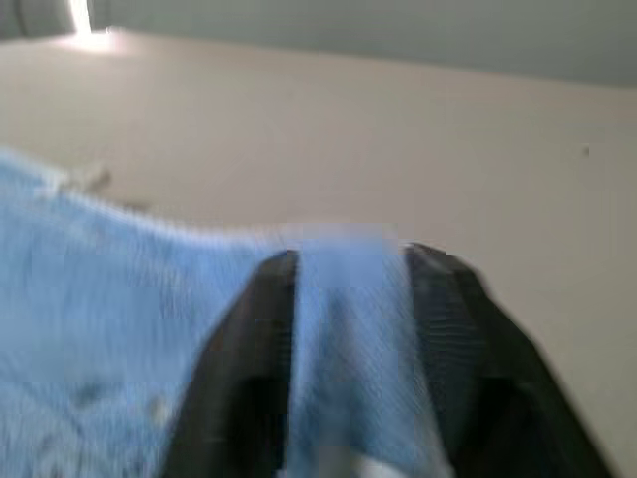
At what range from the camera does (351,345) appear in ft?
0.343

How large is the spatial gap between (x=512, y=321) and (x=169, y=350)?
96 millimetres

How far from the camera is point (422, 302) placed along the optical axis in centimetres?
8.9

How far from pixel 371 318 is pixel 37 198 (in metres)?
0.168

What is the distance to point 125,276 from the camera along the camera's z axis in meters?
0.142

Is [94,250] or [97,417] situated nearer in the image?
[97,417]

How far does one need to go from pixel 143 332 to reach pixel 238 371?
0.078 m

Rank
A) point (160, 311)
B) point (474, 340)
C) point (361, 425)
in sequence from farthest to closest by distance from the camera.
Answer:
point (160, 311) > point (361, 425) > point (474, 340)

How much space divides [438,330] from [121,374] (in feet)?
0.302

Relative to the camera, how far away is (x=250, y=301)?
7.5 centimetres

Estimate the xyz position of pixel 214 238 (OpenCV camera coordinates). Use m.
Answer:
(-0.039, 0.000, 0.153)

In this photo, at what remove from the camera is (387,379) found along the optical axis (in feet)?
0.319

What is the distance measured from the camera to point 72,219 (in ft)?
0.551

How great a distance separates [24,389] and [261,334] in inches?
3.53

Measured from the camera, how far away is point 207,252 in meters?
0.146

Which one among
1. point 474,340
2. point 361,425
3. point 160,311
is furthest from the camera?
point 160,311

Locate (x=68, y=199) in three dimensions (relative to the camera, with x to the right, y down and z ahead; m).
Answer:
(-0.113, -0.018, 0.179)

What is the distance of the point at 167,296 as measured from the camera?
134mm

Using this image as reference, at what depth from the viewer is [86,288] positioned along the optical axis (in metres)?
0.139

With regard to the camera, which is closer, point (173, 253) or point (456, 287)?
point (456, 287)

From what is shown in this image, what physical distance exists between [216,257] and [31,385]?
0.217ft

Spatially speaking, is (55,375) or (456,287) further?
(55,375)

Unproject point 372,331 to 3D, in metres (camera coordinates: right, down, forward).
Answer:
(0.016, 0.024, 0.105)
